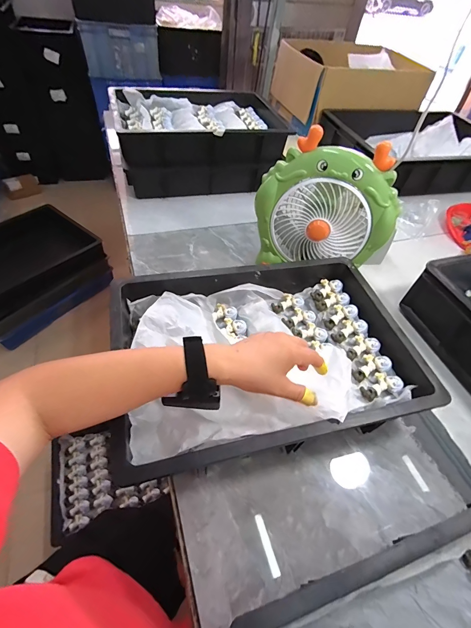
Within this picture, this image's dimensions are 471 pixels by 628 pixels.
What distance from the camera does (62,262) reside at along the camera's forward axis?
1.479 metres

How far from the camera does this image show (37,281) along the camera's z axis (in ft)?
4.810

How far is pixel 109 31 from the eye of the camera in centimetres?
173.2

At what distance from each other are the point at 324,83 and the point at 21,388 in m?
1.218

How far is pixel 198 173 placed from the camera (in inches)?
31.38

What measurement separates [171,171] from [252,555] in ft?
2.595

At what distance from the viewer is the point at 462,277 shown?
688mm

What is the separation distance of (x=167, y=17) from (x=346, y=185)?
221.9 cm

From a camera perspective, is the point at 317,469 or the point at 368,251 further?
the point at 368,251

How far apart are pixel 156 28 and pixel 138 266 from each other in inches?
77.96

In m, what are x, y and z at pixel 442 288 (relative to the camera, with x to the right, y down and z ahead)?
(0.377, -0.046, 0.552)

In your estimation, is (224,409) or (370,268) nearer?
(224,409)

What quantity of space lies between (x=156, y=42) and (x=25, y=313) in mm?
1762

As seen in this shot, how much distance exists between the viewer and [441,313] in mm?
568

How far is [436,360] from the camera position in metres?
0.585

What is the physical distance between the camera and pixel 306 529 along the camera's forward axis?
1.256 ft

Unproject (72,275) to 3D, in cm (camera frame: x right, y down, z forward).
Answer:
(-82.9, -19.3, 154.3)

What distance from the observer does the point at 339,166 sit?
0.497m

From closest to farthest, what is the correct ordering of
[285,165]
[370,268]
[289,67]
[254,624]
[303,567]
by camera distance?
[254,624] < [303,567] < [285,165] < [370,268] < [289,67]

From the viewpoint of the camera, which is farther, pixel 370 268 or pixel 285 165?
pixel 370 268

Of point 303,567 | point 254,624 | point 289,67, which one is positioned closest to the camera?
point 254,624

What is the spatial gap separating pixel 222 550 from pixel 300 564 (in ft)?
0.310

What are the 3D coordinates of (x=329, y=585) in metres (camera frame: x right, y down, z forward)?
(0.089, 0.258, 0.289)
